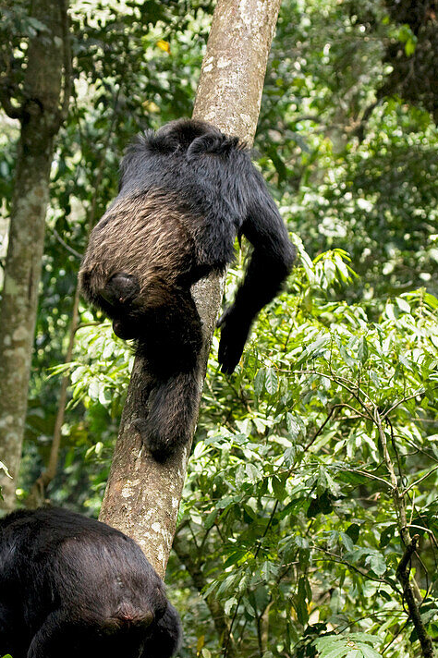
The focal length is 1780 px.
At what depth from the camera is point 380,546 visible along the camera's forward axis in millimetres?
7592

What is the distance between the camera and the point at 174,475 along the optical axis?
212 inches

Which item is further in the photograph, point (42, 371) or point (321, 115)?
point (321, 115)

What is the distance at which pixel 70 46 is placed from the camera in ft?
40.4

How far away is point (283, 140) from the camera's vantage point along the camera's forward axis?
1557 centimetres

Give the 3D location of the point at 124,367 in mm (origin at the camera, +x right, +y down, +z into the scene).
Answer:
(-479, 194, 8968)

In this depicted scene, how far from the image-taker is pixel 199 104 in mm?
7026

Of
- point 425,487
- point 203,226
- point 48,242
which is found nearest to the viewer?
point 203,226

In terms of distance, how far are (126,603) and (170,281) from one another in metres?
1.29

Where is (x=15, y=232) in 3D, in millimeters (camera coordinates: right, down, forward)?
(-1381, -655, 12027)

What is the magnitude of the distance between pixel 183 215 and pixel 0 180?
11.4m

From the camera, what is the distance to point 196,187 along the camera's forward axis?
623 centimetres

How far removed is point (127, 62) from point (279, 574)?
6777 millimetres

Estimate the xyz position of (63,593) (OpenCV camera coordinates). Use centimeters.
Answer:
(-44, 74, 498)

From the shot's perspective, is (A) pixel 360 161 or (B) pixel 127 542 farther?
(A) pixel 360 161

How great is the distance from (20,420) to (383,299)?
202 inches

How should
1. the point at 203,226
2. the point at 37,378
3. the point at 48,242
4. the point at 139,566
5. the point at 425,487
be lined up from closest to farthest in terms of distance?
the point at 139,566 → the point at 203,226 → the point at 425,487 → the point at 48,242 → the point at 37,378

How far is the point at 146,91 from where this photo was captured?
13734 mm

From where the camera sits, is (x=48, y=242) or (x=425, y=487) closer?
(x=425, y=487)

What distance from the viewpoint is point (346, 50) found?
20.3 metres

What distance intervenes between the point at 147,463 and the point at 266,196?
5.82ft

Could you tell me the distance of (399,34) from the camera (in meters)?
16.8

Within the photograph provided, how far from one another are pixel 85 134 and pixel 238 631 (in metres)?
8.01
